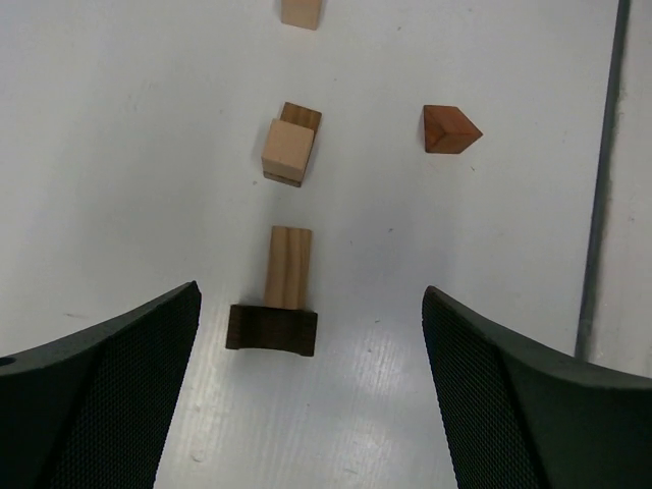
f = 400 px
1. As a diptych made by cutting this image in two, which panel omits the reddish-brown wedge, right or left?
Left.
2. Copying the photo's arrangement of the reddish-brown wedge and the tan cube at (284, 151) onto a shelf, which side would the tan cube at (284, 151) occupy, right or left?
Left.
